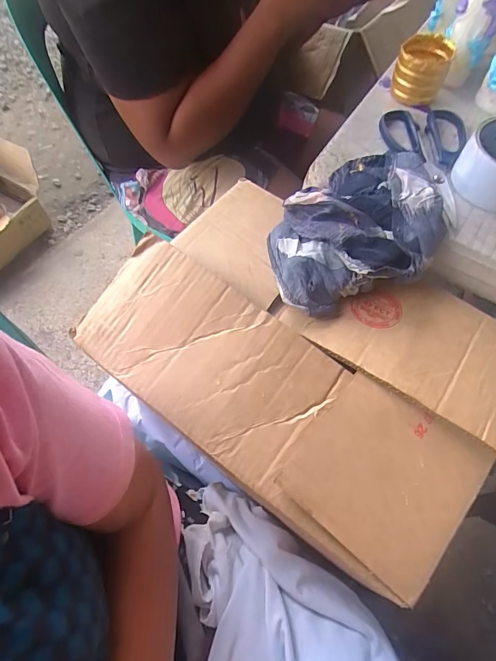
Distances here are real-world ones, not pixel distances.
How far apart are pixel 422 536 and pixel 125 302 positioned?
31.7 centimetres

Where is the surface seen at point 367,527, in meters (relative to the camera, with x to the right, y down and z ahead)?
(0.089, 0.147, 0.294)

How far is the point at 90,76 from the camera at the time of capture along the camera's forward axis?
0.63 m

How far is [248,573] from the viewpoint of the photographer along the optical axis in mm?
353

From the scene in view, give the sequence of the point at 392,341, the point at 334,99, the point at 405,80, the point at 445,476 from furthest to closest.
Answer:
the point at 334,99 → the point at 405,80 → the point at 392,341 → the point at 445,476

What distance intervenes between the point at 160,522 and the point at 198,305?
0.18 meters

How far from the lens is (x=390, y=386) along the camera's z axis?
0.34m

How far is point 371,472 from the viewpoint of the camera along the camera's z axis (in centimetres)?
31.1

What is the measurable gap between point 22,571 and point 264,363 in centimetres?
22.3

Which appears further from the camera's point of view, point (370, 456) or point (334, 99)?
point (334, 99)

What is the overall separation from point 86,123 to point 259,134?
0.33m

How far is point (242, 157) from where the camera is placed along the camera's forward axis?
0.69 meters

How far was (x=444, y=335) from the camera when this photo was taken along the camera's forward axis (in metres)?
0.36

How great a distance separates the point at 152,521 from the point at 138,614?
59mm

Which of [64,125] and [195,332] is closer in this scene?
[195,332]

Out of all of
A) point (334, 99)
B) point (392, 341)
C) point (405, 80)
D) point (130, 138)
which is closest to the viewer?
point (392, 341)

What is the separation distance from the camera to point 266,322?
0.36 metres

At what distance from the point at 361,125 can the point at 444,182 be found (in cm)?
11.7

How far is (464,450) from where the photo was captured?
0.32m

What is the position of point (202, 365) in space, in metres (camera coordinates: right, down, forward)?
(-0.041, 0.031, 0.353)

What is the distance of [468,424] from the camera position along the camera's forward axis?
1.037ft

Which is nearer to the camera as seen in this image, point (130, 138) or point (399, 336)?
point (399, 336)

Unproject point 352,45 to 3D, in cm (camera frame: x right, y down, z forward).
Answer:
(20.6, -56.1, 77.5)
